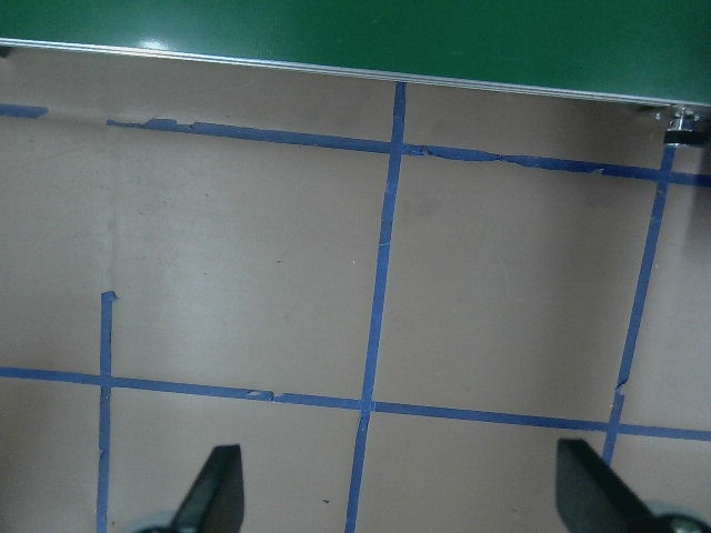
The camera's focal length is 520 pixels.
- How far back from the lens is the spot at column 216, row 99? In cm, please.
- 44.0 centimeters
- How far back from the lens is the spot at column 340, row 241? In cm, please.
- 46.3 centimeters
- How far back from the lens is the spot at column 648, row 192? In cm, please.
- 45.6 centimeters
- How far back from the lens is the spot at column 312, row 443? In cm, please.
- 49.7 centimeters
